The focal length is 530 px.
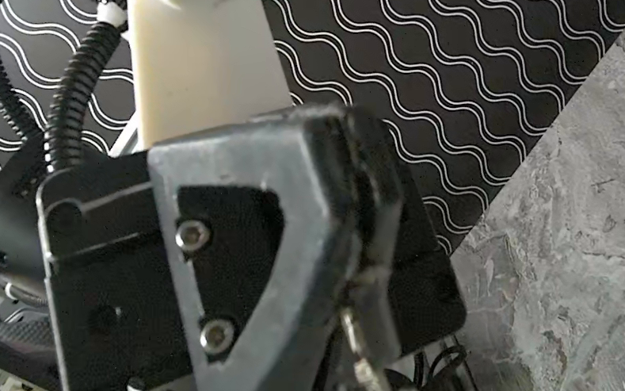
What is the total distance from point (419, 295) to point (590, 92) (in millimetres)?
525

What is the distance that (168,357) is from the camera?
0.476 ft

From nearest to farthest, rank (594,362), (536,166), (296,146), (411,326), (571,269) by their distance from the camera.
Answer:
(296,146) < (411,326) < (594,362) < (571,269) < (536,166)

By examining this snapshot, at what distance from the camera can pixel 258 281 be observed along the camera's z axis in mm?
127

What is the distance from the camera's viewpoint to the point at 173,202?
0.417 feet

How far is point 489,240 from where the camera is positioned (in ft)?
1.998

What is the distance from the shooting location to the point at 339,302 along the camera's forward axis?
0.292 feet

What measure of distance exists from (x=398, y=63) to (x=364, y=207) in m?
0.586

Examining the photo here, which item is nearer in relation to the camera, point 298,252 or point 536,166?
point 298,252

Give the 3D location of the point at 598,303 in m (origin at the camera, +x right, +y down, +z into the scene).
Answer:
(0.242, 0.084, 0.437)

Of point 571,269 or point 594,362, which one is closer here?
point 594,362

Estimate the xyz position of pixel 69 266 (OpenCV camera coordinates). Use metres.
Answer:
(-0.056, 0.014, 0.140)

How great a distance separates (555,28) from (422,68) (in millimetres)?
181

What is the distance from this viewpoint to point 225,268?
0.126 metres

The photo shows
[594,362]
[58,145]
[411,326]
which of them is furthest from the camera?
[594,362]

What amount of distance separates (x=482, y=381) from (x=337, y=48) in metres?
0.368

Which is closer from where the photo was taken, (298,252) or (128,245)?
(298,252)

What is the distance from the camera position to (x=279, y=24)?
23.75 inches

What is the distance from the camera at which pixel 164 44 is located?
6.13 inches

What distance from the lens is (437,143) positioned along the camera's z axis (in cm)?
67.5

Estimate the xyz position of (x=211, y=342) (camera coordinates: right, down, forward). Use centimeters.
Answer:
(-2.0, 2.8, 12.2)

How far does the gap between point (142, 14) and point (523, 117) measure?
0.610 metres

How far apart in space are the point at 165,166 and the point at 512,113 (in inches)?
24.45
